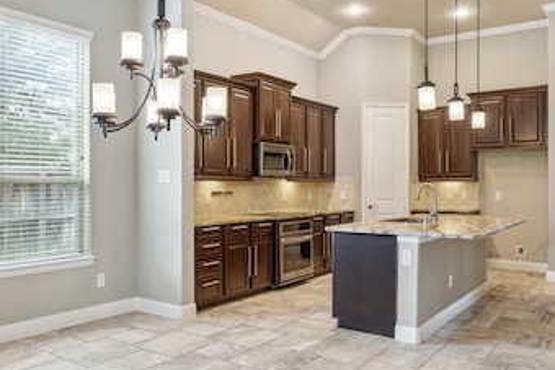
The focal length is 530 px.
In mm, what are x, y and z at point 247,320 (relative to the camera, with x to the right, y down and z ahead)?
(-289, 1270, 5040)

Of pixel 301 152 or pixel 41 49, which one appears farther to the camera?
pixel 301 152

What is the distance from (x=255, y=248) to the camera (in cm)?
601

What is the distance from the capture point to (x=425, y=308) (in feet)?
14.7

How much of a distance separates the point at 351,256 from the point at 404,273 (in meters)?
0.48

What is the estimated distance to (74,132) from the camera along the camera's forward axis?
15.6ft

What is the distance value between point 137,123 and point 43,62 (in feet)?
3.48

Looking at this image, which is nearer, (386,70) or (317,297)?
(317,297)

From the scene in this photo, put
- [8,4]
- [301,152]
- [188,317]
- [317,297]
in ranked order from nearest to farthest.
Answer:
[8,4], [188,317], [317,297], [301,152]

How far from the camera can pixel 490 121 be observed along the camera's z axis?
7.73 metres

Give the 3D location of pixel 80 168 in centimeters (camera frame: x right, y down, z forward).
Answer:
(-181, -15, 483)

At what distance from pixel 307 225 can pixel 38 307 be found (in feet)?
11.3

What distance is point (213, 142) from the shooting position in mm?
5811

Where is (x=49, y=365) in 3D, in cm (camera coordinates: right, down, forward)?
(-161, 127, 374)

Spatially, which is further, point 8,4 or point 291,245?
point 291,245

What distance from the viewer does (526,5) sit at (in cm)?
690

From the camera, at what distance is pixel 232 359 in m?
3.93

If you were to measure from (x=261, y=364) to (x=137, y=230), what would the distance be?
6.98 feet

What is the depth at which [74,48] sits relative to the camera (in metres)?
4.76

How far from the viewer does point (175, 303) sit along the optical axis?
5.02 m

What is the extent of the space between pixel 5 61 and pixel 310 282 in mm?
4399

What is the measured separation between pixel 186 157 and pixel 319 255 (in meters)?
2.95

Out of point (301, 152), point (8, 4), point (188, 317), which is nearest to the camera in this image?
point (8, 4)
